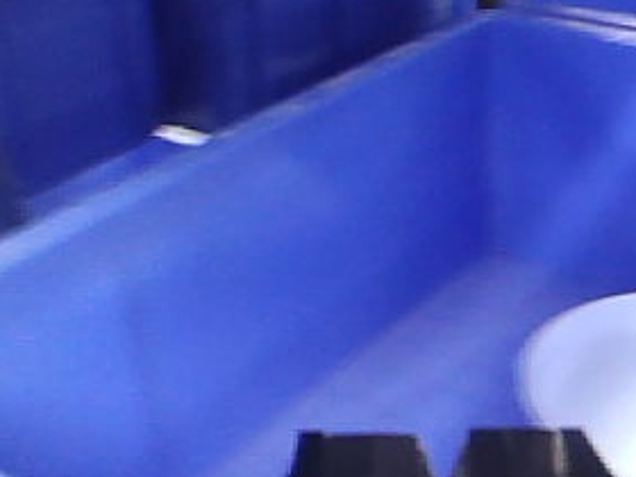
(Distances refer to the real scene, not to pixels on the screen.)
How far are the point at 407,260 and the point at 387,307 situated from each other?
3.2 cm

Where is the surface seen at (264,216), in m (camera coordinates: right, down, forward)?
(-0.026, -0.011, 0.565)

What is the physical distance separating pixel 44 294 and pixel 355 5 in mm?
545

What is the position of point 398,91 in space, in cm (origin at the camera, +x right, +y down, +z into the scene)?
(4.6, -8.3, 62.9)

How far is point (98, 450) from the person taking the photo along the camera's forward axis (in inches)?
20.23

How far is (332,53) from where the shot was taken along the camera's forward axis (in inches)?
37.18

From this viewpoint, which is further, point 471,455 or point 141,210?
point 141,210

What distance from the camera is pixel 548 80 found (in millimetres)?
681

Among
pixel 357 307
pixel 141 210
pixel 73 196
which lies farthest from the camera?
pixel 73 196

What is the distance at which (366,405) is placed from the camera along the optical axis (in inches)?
24.31

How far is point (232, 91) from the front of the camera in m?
0.877

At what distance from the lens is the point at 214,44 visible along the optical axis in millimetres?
868

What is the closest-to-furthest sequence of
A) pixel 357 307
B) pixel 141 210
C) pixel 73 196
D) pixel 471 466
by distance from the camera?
pixel 471 466, pixel 141 210, pixel 357 307, pixel 73 196

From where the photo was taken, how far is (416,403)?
2.023 feet

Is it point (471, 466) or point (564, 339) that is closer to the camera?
point (471, 466)

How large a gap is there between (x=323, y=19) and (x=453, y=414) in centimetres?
43.0

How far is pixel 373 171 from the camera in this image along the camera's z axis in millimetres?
628

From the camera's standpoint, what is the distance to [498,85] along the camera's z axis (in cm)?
70.3

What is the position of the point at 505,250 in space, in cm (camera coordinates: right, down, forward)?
(12.5, 0.9, 73.8)

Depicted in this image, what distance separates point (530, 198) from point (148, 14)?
343mm

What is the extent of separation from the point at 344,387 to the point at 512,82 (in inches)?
8.76

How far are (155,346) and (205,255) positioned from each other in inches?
1.90

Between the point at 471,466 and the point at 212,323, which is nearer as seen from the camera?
the point at 471,466
